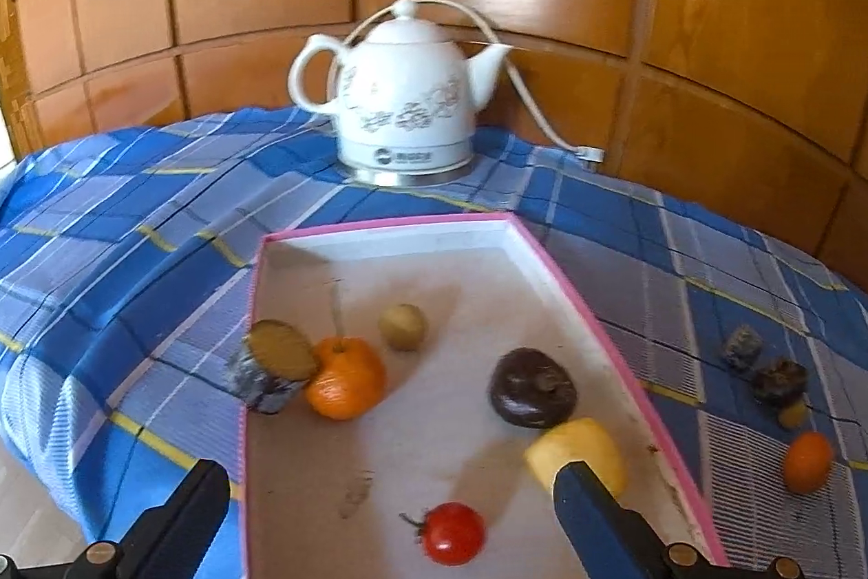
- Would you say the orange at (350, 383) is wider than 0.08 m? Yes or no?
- No.
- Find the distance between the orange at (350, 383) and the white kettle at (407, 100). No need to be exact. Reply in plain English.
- Estimated: 0.29 m.
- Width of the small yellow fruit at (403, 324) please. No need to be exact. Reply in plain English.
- Something like 0.03 m.
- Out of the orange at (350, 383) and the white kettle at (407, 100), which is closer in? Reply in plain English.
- The orange is closer to the camera.
